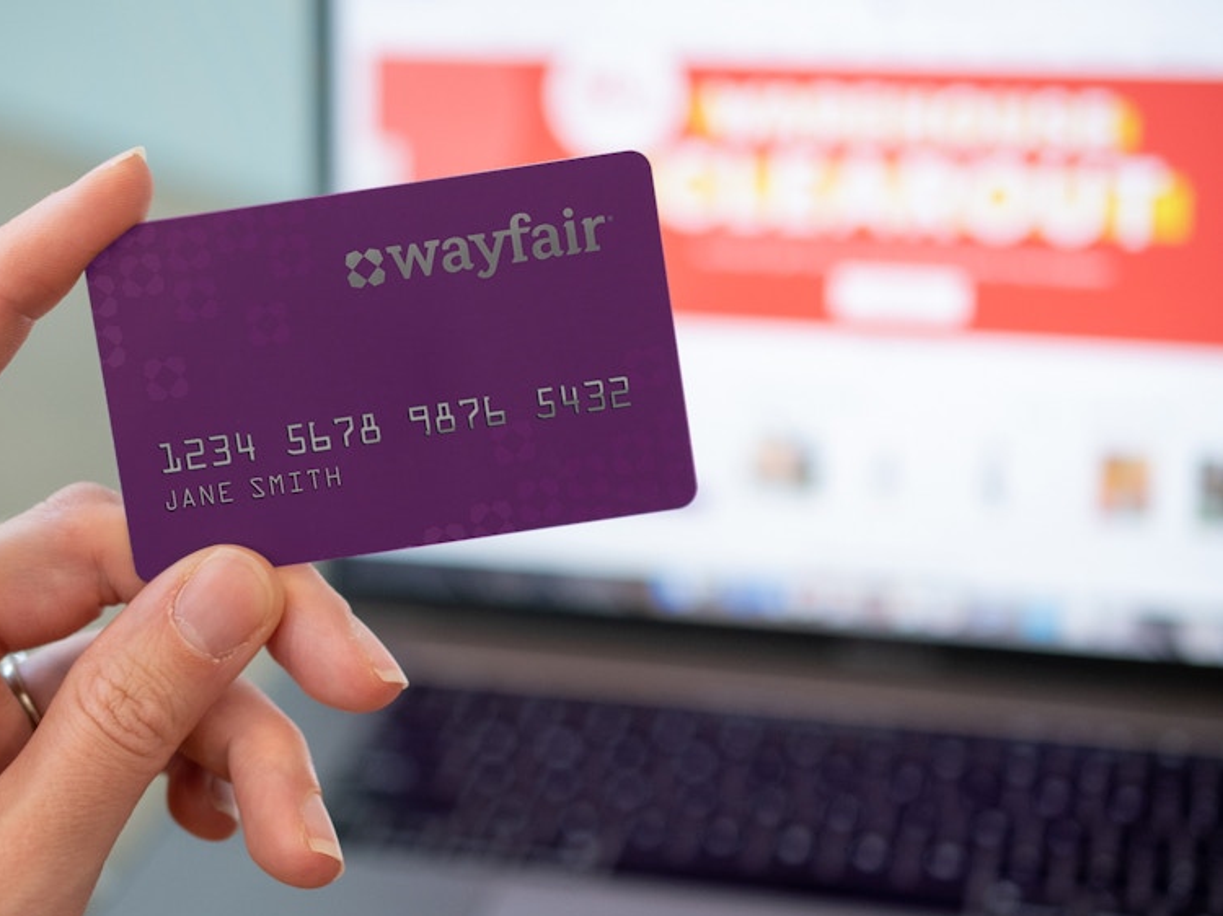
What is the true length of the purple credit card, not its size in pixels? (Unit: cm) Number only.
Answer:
8.5
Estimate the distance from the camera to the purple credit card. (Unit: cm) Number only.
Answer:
34.2
